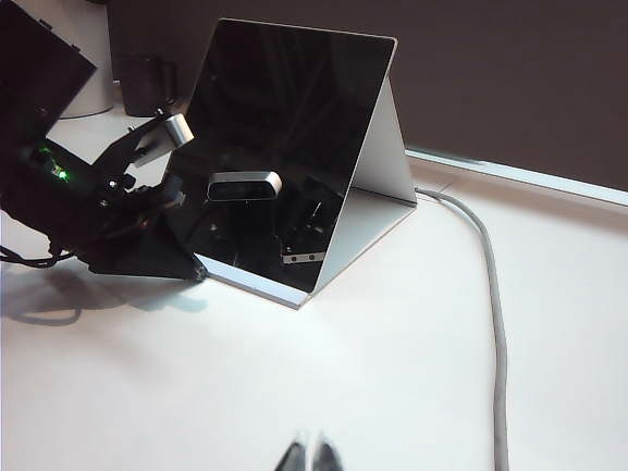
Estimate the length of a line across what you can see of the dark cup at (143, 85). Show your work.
Actual size: about 10.0 cm
Opposite edges: (121, 85), (175, 85)
Apparent size = 175 - 121 = 54 px
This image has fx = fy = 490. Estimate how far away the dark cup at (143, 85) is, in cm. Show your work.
Distance = focal length * actual size / apparent size = 490 * 10.0 / 54 = 90.7 cm
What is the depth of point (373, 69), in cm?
43.2
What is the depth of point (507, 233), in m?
0.553
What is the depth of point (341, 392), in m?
0.318
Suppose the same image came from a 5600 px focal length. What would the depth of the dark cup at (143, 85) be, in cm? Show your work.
Distance = focal length * actual size / apparent size = 5600 * 10.0 / 54 = 1037.0 cm
